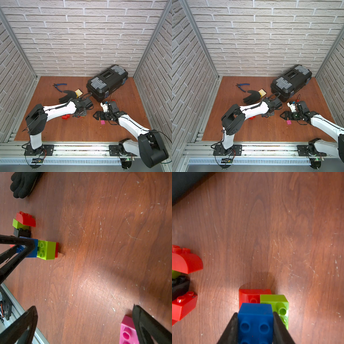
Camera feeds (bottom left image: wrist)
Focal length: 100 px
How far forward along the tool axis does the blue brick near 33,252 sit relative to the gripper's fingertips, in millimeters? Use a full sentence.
Projected onto the approach axis, the distance from the fingertips to the blue brick near 33,252 comes to 99 mm.
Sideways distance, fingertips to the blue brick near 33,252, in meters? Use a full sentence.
The arm's lateral step to align the jaws with the blue brick near 33,252 is 0.098 m left.
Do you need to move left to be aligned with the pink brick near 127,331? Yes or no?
no
